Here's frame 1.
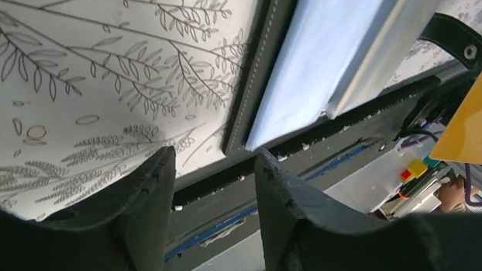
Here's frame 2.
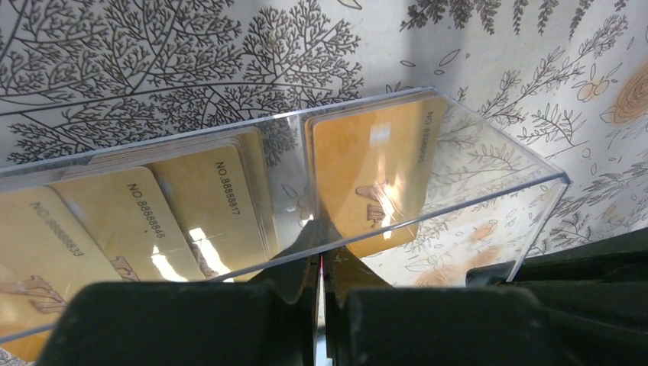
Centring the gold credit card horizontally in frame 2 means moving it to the right.
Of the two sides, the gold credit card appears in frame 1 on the right.
